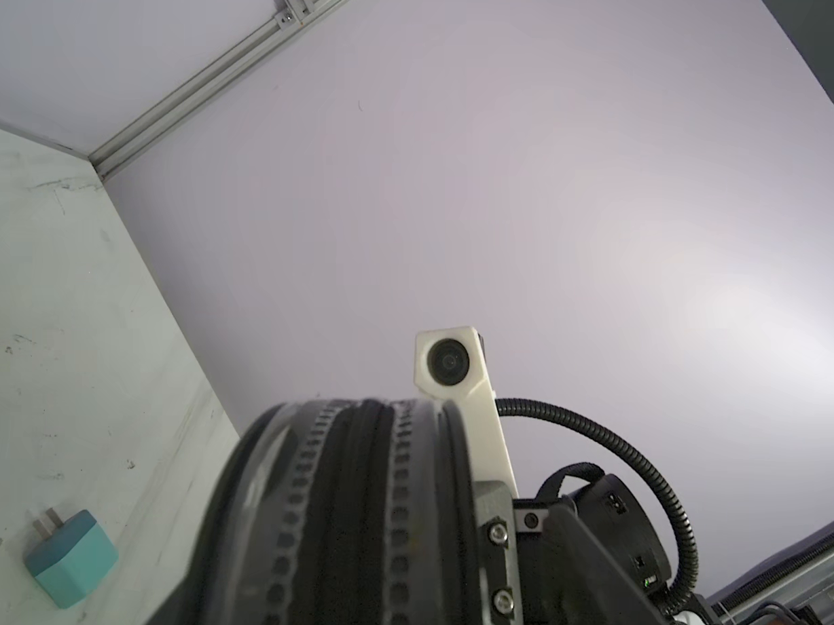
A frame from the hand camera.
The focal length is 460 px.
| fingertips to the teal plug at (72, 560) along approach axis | 0.143 meters |
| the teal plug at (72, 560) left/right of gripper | left |
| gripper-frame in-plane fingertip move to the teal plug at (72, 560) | left: 0.242 meters / down: 0.230 meters |
